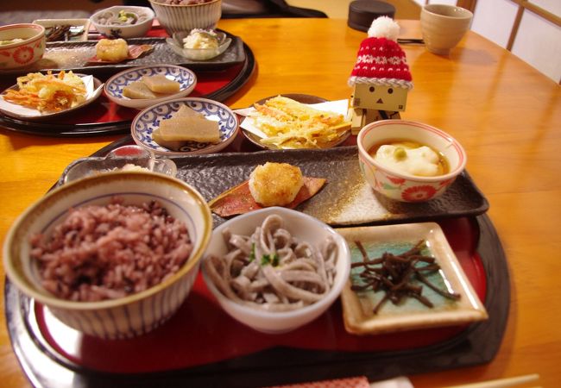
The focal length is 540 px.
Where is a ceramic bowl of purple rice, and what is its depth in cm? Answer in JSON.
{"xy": [110, 250], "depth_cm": 29.7}
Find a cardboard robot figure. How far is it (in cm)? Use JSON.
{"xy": [379, 76], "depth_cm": 46.6}
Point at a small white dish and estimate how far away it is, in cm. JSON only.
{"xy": [407, 305], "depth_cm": 33.6}
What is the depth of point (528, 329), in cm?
34.3
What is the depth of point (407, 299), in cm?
33.9
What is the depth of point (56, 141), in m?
0.515
